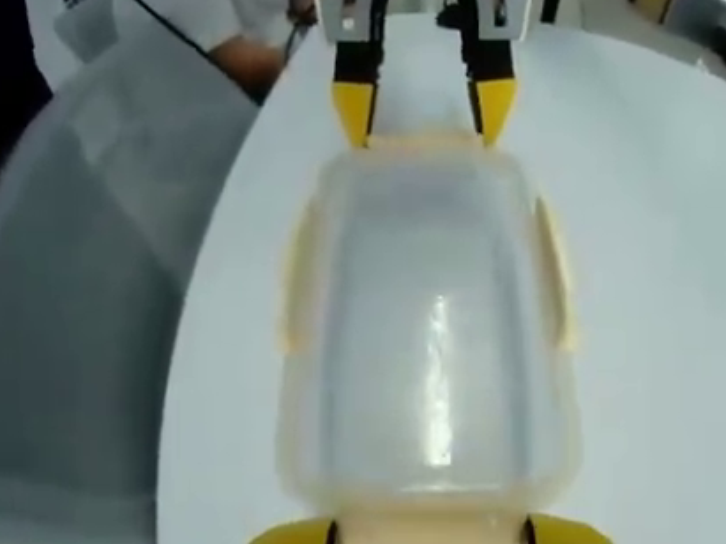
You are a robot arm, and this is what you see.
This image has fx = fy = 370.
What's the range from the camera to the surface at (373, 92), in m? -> The surface at (373, 92) sits 0.183 metres from the camera.
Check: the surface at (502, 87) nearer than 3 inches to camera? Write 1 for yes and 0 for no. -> 0
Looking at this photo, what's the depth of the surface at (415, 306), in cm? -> The surface at (415, 306) lies at roughly 22.3 centimetres from the camera.
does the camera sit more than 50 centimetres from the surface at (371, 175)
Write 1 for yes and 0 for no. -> 0
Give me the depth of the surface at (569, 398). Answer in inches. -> Seen from the camera, the surface at (569, 398) lies at a depth of 7.0 inches.
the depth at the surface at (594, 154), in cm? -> The camera is separated from the surface at (594, 154) by 28.6 centimetres.
